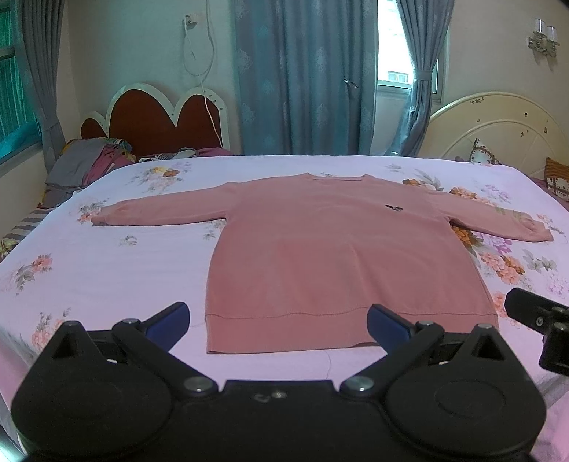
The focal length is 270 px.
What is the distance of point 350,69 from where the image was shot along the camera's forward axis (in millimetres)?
1372

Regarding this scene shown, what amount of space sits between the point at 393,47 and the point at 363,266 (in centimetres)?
158.9

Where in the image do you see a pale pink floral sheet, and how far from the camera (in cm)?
[103, 271], 43.9 cm

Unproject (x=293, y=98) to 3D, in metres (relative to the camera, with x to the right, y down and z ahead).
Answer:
(0.059, -0.815, 1.528)

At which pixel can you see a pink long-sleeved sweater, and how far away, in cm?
(334, 249), 48.1 cm

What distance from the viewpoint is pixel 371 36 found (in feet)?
3.965

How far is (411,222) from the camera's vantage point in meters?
0.557

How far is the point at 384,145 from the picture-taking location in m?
1.674

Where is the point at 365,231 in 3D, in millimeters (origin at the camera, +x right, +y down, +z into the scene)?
(164, -1, 535)

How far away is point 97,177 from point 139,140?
0.492 m

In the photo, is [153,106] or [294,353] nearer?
[294,353]

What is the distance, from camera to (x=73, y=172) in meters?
1.409

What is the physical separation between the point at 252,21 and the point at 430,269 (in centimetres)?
163.8

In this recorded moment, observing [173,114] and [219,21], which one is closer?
[219,21]

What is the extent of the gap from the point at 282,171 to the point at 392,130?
3.909 ft

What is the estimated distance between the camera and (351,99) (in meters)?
1.473

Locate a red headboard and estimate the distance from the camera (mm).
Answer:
(158, 124), 1712 mm

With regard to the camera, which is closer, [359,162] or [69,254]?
[69,254]

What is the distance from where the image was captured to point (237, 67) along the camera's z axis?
149.2 cm

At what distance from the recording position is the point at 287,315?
36.5 cm
